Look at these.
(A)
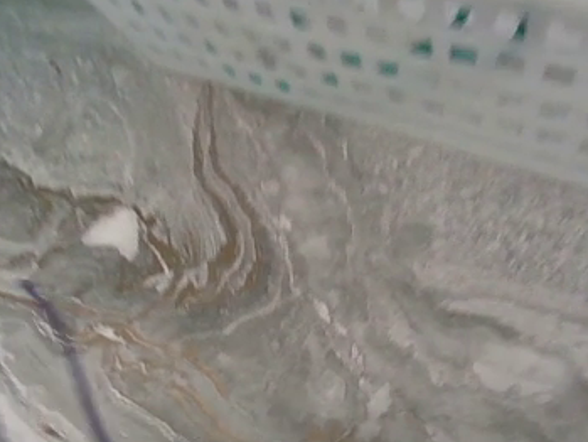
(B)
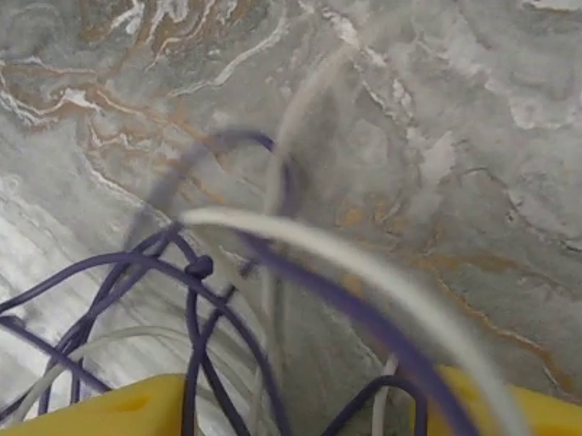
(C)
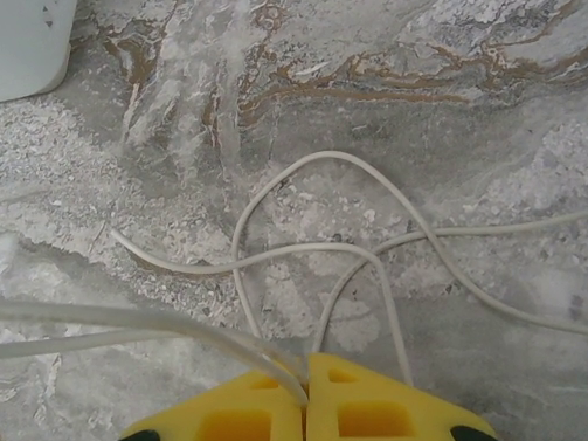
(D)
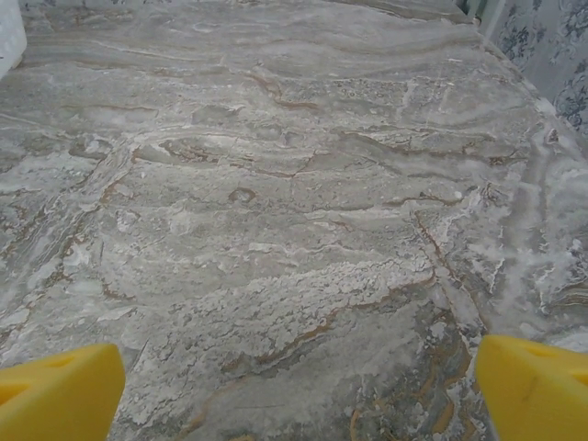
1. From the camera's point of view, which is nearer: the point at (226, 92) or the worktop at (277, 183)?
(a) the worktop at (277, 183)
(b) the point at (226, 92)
a
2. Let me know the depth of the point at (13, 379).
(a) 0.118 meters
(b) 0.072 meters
b
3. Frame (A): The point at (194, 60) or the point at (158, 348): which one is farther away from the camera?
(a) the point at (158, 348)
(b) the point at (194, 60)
b
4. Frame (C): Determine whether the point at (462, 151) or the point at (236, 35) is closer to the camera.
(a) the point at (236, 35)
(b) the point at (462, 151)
b
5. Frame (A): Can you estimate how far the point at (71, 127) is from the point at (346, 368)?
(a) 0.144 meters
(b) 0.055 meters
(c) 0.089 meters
a
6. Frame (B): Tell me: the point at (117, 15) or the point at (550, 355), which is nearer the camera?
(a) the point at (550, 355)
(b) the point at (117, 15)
a
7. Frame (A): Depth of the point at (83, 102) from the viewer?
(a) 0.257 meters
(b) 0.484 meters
a
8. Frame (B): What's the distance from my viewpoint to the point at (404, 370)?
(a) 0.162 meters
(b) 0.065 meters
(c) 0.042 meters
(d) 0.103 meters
d
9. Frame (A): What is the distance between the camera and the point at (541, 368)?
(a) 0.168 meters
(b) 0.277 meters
a
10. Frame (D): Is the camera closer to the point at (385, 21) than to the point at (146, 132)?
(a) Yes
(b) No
b
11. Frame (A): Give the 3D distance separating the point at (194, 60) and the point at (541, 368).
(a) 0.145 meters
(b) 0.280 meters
a
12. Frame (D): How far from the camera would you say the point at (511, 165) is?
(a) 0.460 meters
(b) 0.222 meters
b
